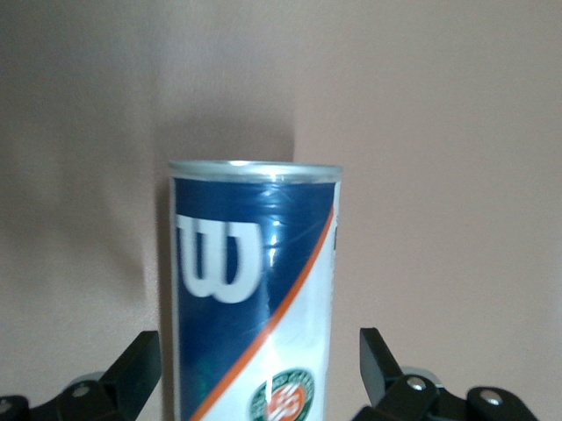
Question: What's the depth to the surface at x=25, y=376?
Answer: 16.1 cm.

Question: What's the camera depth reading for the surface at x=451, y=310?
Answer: 25.3 cm.

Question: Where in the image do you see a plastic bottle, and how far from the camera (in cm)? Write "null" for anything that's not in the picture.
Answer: null

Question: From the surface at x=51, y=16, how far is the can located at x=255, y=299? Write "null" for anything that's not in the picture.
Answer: 14.7 cm.

